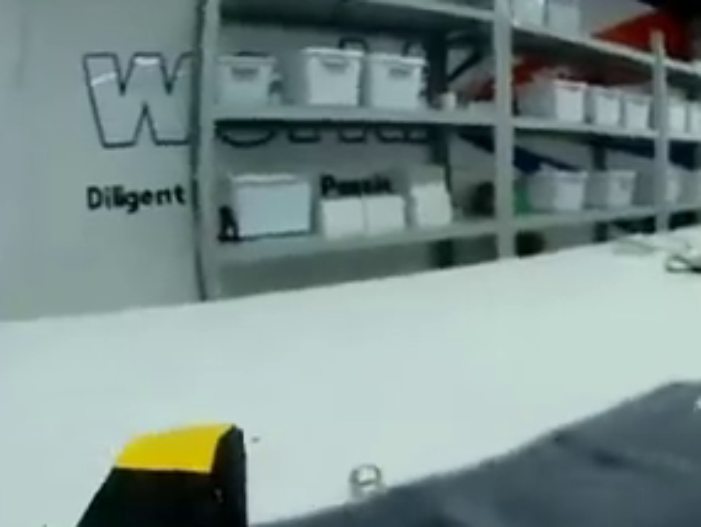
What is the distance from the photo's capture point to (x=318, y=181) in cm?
289.9

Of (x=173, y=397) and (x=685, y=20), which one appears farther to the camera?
(x=685, y=20)

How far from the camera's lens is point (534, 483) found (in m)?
0.360

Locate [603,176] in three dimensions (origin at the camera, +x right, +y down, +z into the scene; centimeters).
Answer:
(169.4, -58.5, 318.4)

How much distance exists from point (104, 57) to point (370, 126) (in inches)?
62.67

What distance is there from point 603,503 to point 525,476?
70 millimetres

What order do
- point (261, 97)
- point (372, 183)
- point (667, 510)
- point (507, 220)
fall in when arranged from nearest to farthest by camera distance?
point (667, 510) < point (261, 97) < point (507, 220) < point (372, 183)

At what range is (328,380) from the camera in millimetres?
616

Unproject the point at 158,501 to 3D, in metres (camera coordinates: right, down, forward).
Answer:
(-0.042, 0.046, 0.092)

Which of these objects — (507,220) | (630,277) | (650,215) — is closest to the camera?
(630,277)

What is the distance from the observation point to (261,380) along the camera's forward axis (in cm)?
62.8

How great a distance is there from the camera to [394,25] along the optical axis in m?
2.697

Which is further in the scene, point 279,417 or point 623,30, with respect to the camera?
point 623,30

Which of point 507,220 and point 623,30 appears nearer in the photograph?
point 507,220

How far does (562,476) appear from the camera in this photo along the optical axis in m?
0.361

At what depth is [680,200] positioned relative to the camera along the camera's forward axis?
3507 mm

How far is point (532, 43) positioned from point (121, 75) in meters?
2.417

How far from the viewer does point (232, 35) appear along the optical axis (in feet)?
8.227

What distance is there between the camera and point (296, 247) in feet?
7.807

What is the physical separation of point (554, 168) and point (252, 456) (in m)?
3.678

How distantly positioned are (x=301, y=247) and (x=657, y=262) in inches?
63.29

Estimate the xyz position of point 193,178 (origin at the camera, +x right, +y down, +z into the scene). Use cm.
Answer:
(-83.8, -40.4, 261.3)

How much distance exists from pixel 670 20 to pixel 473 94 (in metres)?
2.655
